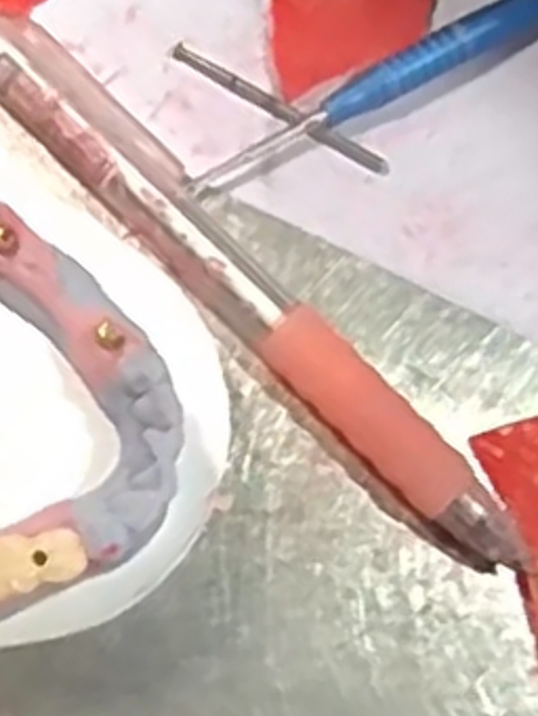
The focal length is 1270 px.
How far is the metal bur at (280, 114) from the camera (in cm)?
23.2
